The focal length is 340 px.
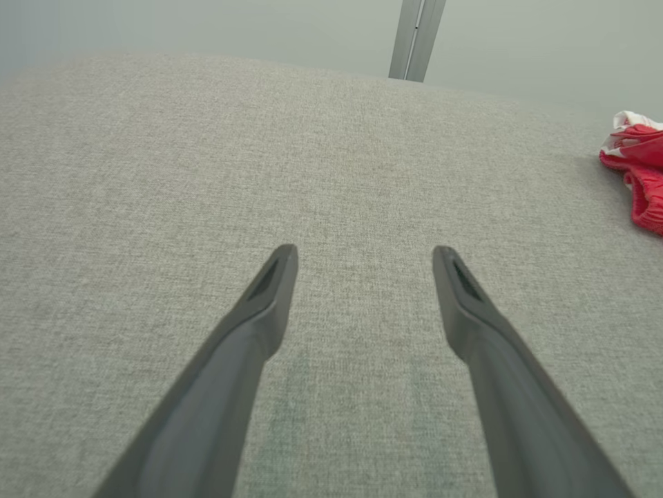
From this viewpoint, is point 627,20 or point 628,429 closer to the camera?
point 628,429

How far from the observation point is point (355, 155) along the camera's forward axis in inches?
9.14

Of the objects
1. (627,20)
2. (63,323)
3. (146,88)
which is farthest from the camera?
(627,20)

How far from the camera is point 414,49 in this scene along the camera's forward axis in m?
0.611

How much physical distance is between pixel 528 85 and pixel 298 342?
74.4 centimetres

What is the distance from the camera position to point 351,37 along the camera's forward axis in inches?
23.79

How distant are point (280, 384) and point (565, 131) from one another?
336mm

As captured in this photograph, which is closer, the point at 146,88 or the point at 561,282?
the point at 561,282

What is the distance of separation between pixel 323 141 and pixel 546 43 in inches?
24.26

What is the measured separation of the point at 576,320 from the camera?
0.524 ft

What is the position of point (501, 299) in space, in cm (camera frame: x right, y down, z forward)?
(8.6, 2.6, 16.4)

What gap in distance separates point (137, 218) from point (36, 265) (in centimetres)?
4.7

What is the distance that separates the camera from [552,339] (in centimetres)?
15.3

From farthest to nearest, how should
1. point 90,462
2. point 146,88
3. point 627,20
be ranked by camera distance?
1. point 627,20
2. point 146,88
3. point 90,462

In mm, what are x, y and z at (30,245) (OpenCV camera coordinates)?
(-146, -2, 167)

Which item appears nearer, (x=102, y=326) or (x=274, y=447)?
(x=274, y=447)

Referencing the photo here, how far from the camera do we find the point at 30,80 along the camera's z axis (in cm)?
29.3

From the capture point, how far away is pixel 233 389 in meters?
0.067

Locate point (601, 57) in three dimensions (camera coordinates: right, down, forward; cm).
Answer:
(52.4, -37.2, 58.6)

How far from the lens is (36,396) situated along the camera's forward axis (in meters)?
0.126

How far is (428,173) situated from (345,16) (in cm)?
51.1

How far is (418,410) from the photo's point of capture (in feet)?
0.435

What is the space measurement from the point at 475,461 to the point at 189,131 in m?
0.252
